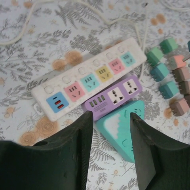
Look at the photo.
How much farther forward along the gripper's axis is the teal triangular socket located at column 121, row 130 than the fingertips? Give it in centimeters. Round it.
Roughly 8 centimeters ahead of the tips.

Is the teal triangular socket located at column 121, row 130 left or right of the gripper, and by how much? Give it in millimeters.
Something like 23 millimeters right.

